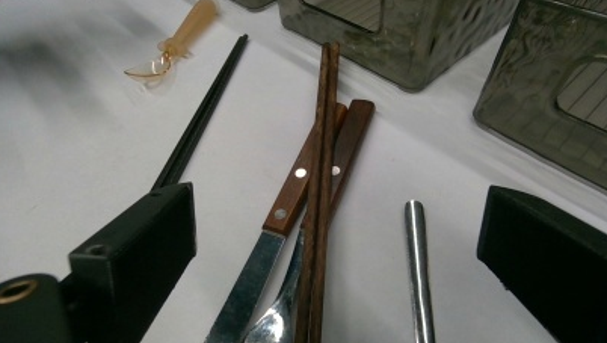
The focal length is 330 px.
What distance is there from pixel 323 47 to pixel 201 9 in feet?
0.456

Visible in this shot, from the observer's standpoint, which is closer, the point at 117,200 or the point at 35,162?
the point at 117,200

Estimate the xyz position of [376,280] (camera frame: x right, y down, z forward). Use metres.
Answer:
(0.034, 0.051, 0.152)

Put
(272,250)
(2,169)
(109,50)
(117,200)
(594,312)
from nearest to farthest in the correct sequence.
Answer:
(594,312) → (272,250) → (117,200) → (2,169) → (109,50)

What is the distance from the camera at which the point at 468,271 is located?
15.0cm

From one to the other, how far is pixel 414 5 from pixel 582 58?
85 mm

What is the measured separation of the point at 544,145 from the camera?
0.177 meters

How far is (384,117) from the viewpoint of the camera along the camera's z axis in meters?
0.215

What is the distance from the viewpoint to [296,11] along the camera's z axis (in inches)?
10.47

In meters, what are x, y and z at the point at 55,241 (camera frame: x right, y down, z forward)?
(-0.142, 0.040, 0.185)

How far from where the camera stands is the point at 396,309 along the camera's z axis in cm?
14.4

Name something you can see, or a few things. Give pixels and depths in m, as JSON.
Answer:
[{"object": "knife", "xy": [286, 210], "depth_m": 0.170}, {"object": "brown chopsticks", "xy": [322, 179], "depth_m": 0.177}]

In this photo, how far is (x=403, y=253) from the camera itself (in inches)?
6.25

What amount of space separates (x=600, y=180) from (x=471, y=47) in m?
0.124

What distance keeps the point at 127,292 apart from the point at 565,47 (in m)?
0.187

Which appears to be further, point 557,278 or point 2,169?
point 2,169

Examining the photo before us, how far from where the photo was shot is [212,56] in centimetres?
28.0

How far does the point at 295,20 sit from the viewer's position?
0.901 feet
